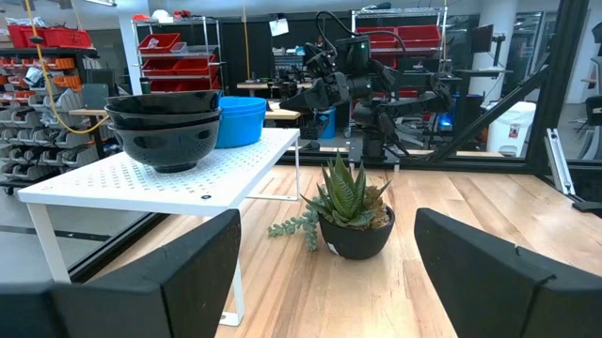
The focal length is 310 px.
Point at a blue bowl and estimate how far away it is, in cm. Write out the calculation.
Location: (241, 127)
Opposite edges: (238, 115), (243, 144)
Apparent size = √((243 - 238)² + (144 - 115)²) = 29 px
Actual size ≈ 4.5 cm
Distance = focal length · actual size / apparent size = 310 · 4.5 / 29 = 48.1 cm
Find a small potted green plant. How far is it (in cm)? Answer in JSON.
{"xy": [354, 216], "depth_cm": 37.8}
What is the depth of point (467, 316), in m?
0.079
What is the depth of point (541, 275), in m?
0.061
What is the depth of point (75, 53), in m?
2.419
